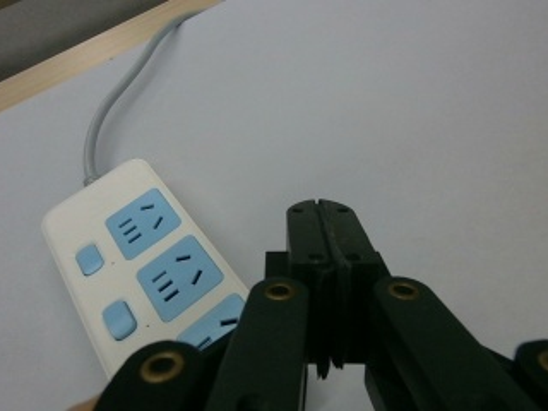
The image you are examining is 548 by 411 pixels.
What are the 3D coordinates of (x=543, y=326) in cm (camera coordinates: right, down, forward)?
(12.8, 5.7, 17.0)

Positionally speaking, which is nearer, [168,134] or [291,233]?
[291,233]

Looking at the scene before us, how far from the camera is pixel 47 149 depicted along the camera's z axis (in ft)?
0.977

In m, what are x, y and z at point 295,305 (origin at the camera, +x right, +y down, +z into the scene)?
(0.004, 0.018, 0.068)

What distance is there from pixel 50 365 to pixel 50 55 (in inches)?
71.38

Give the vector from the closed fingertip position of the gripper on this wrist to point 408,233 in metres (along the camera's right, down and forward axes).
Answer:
(0.062, 0.008, 0.095)

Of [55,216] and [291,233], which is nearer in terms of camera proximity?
[291,233]

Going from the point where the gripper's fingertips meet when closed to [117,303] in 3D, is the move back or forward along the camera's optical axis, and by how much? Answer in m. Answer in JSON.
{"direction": "forward", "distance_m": 0.066}

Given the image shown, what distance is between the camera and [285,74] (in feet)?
0.991

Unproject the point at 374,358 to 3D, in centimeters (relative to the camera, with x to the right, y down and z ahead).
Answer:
(2.0, 3.1, 7.4)

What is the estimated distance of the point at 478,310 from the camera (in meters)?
0.179

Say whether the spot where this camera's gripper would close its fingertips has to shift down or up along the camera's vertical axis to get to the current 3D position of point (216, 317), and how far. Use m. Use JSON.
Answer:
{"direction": "down", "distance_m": 0.043}

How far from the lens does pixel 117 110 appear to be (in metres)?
0.310

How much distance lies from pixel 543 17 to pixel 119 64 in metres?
0.366

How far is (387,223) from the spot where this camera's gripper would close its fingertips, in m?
0.113

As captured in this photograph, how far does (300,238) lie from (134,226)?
0.138 metres

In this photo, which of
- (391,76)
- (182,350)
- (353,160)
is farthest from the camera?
(391,76)

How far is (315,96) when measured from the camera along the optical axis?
0.281 m

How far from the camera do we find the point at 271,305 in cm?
6.8

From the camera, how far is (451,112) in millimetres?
252

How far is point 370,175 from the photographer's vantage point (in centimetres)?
23.4

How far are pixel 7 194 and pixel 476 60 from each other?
364mm

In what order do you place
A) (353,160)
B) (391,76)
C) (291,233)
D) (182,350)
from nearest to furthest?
(182,350)
(291,233)
(353,160)
(391,76)

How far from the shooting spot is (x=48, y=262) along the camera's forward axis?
0.777 ft

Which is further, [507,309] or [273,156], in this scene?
[273,156]

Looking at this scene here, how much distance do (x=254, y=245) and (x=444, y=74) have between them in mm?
192

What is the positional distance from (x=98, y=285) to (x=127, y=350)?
0.130ft
